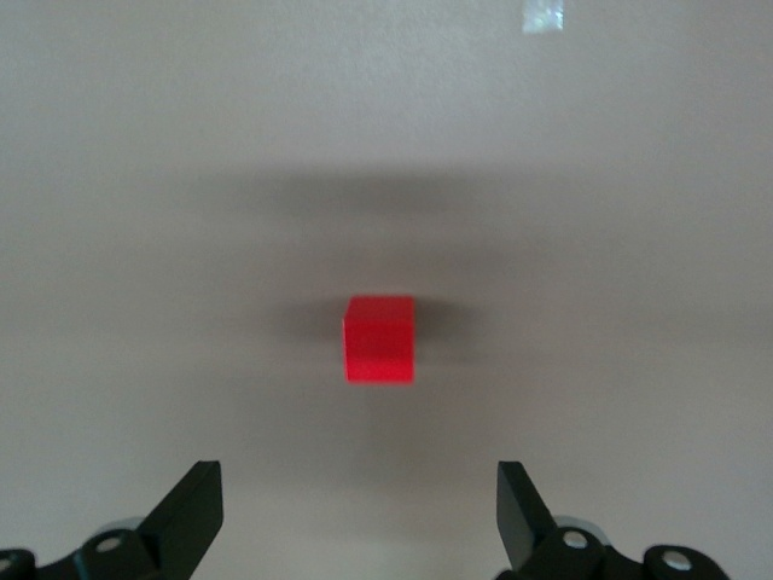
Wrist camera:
<question>For the red block, give the up-or-down offset from the gripper's boresight in the wrist image. A rough figure will do.</question>
<answer>Up: 3 cm.</answer>
<question>How much farther forward along the tool axis is the red block than the fingertips? A rough figure will do.</question>
<answer>Approx. 14 cm.</answer>
